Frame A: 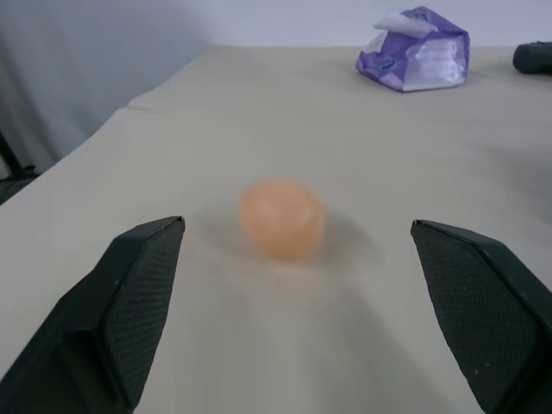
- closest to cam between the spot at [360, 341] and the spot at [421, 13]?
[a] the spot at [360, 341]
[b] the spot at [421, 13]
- [a]
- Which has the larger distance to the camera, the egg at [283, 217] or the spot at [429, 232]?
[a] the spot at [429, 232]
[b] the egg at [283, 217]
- [b]
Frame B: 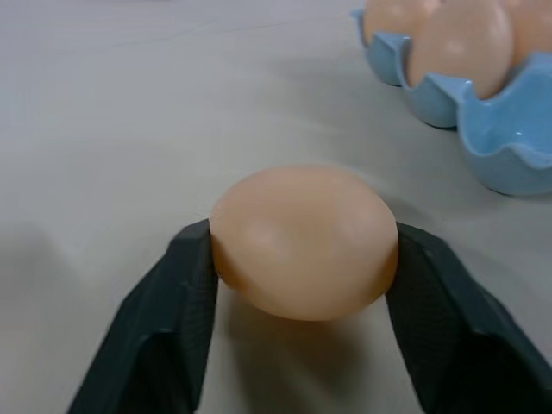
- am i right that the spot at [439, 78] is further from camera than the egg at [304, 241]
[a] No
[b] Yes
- [b]
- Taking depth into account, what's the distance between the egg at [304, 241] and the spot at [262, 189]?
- 0.8 inches
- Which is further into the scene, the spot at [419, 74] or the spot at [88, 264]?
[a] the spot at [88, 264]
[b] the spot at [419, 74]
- [b]
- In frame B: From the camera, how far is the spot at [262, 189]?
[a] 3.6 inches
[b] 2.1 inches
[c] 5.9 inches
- [a]
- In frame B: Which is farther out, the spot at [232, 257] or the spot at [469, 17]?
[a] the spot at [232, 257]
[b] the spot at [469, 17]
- [b]
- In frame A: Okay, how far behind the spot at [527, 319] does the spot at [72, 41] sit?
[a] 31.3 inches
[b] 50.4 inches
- [a]
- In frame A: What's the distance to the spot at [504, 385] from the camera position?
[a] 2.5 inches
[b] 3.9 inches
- [a]
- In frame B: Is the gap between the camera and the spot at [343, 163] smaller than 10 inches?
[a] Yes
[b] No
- [a]
